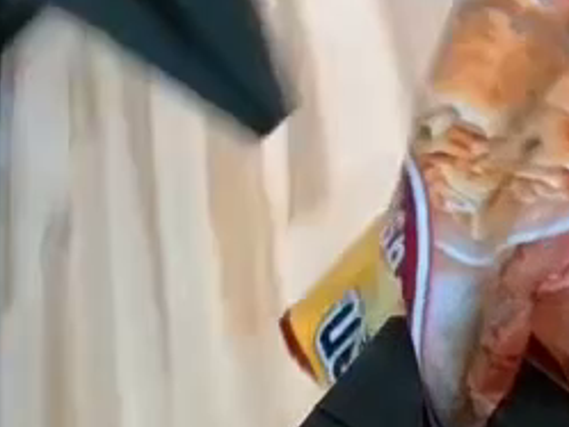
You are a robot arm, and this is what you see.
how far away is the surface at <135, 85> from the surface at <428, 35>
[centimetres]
Roughly 23.8 cm.
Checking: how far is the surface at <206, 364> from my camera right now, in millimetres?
403 mm.
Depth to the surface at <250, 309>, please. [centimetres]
Maybe 39.0 cm.
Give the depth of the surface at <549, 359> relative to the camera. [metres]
Somewhere near 0.083 m.
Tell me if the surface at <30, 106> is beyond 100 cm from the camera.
no
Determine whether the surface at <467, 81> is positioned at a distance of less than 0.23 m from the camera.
yes
